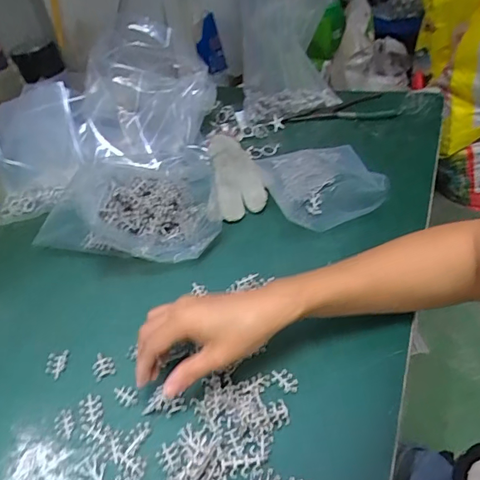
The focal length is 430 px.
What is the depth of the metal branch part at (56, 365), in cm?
43.9
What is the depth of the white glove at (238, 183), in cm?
62.7
